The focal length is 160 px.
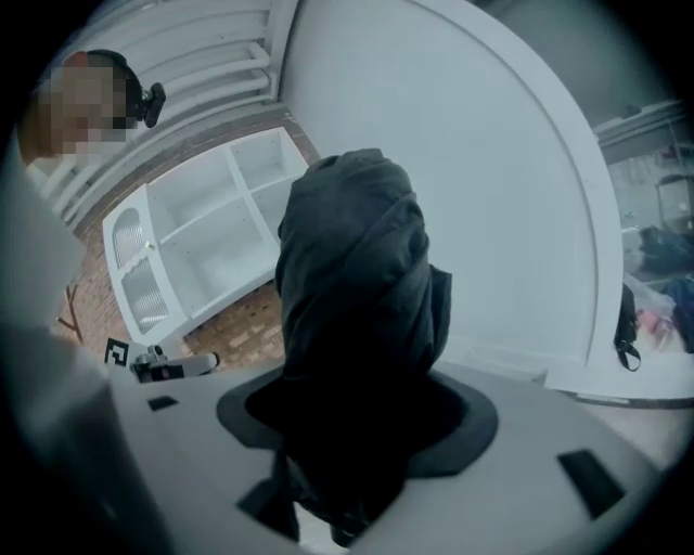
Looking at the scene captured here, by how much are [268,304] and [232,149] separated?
2.509ft

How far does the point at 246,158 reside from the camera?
0.62 meters

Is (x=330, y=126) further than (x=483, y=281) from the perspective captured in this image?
Yes

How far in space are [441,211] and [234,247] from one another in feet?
3.05

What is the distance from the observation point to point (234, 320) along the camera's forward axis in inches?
27.81

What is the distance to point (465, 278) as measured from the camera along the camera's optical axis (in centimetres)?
62.7

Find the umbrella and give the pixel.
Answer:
(354,314)

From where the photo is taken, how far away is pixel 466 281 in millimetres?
631

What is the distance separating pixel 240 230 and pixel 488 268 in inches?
43.38

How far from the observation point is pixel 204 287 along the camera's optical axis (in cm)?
60.7

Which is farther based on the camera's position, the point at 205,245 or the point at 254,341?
the point at 254,341

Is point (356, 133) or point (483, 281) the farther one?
point (356, 133)

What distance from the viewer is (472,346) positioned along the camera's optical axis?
44.4 centimetres

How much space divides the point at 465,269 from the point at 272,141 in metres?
1.08

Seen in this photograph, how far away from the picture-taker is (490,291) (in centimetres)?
55.3

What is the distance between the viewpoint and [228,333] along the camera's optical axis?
2.244 ft

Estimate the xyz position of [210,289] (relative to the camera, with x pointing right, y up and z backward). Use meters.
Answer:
(-0.662, -0.058, -0.620)

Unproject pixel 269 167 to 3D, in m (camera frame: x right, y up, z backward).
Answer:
(-0.478, 0.626, -0.771)
